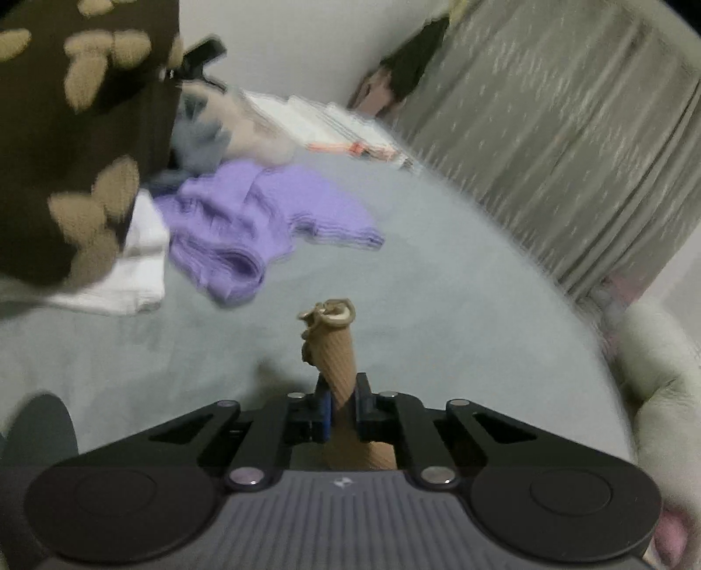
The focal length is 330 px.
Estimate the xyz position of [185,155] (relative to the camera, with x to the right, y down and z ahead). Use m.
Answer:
(-0.146, -0.138, 0.257)

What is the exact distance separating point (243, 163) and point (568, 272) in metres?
2.24

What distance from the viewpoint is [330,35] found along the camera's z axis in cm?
148.7

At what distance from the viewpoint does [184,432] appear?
0.08 m

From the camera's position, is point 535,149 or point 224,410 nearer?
point 224,410

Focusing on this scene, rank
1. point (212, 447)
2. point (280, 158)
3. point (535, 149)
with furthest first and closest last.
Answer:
point (535, 149) > point (280, 158) > point (212, 447)

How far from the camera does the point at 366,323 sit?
28.4 cm

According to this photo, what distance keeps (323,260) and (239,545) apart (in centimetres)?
29.1

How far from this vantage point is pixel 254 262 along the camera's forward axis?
237mm

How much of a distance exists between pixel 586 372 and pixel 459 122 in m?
1.90

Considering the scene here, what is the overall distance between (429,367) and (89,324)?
0.883 ft

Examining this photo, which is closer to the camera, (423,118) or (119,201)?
(119,201)

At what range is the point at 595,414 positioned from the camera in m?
0.46

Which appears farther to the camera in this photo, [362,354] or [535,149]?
[535,149]

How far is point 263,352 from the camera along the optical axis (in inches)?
8.09

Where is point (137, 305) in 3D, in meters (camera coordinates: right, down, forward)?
(-0.128, 0.001, 0.175)

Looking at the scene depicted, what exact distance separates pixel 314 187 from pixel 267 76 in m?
1.64

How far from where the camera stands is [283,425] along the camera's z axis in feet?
0.27

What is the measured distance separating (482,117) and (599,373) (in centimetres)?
182.8

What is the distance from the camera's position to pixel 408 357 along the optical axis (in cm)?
28.0

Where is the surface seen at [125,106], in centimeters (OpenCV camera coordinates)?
(-17.7, -16.0, 18.4)

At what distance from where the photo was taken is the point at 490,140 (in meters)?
1.81

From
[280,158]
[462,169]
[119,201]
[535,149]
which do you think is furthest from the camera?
[462,169]
